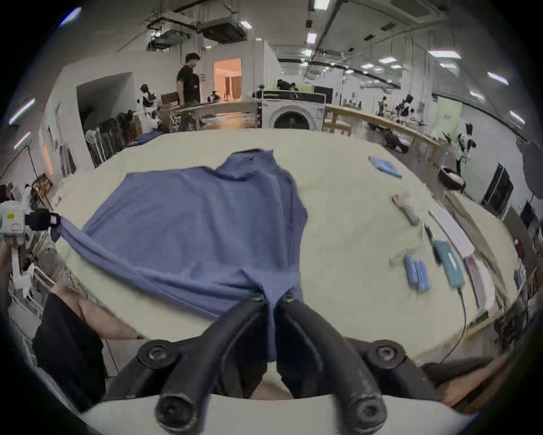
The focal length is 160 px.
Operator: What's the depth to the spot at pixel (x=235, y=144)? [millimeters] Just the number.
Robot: 689
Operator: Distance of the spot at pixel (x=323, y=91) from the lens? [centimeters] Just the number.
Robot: 568.4
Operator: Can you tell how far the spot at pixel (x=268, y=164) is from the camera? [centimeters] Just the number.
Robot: 45.5
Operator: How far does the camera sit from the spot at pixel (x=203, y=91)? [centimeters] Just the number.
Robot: 456.5
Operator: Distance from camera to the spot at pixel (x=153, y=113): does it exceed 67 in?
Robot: yes
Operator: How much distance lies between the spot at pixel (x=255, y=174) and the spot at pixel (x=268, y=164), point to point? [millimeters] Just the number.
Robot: 72
